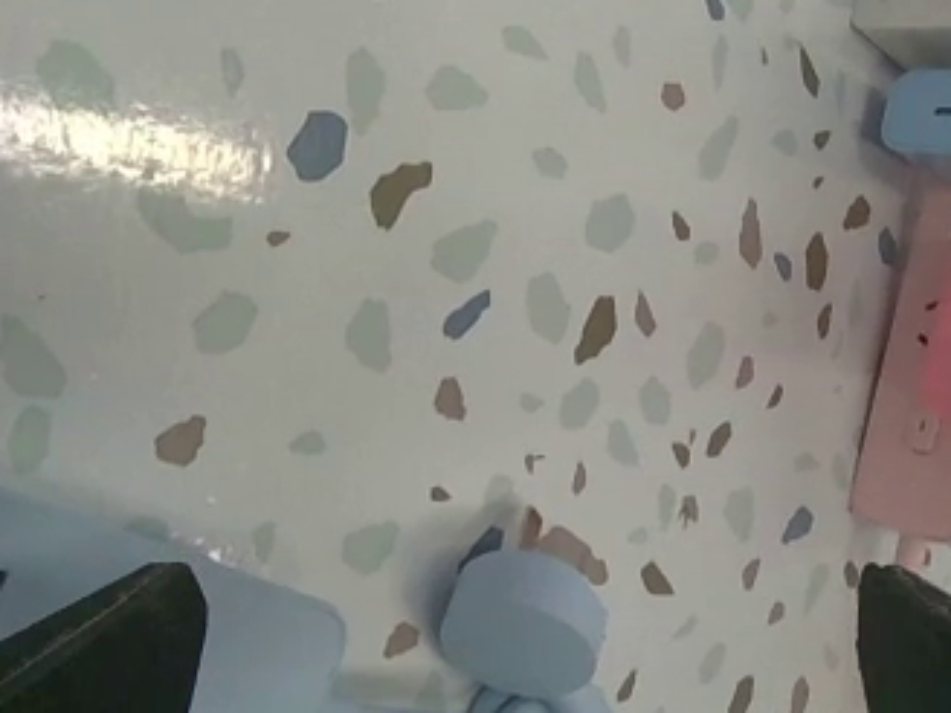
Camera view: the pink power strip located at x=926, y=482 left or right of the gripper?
right
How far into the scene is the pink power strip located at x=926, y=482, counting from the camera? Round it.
approximately 39 cm
